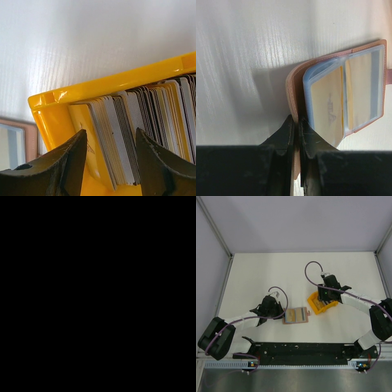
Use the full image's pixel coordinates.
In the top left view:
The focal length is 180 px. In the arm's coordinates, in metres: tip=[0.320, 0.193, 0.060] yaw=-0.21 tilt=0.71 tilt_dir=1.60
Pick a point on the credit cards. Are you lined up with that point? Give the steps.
Credit cards: at (152, 116)
Spot straight below the gripper: (113, 129)
Error right in the picture ≈ 0.033 m
Error up in the picture ≈ 0.013 m
Picture right, in the arm's axes = (cos(yaw), sin(yaw)) = (cos(-0.21), sin(-0.21)) = (0.978, -0.208)
Picture up, in the arm's axes = (-sin(yaw), cos(yaw)) = (0.208, 0.978)
Move = error right · picture right + error up · picture up = 0.033 · (0.978, -0.208) + 0.013 · (0.208, 0.978) = (0.035, 0.006) m
Target = tip + move = (0.320, 0.193) + (0.035, 0.006) = (0.355, 0.199) m
Distance to move = √(0.035² + 0.006²) = 0.036 m
Lined up (within 0.02 m)? 0.036 ≥ 0.02, so no
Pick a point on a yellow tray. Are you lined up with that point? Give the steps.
Yellow tray: at (152, 76)
Spot straight below the gripper: (113, 129)
Error right in the picture ≈ 0.031 m
Error up in the picture ≈ 0.047 m
Picture right, in the arm's axes = (cos(yaw), sin(yaw)) = (cos(-0.21), sin(-0.21)) = (0.978, -0.208)
Picture up, in the arm's axes = (-sin(yaw), cos(yaw)) = (0.208, 0.978)
Move = error right · picture right + error up · picture up = 0.031 · (0.978, -0.208) + 0.047 · (0.208, 0.978) = (0.040, 0.040) m
Target = tip + move = (0.320, 0.193) + (0.040, 0.040) = (0.360, 0.233) m
Distance to move = √(0.040² + 0.040²) = 0.057 m
Lined up (within 0.02 m)? 0.057 ≥ 0.02, so no
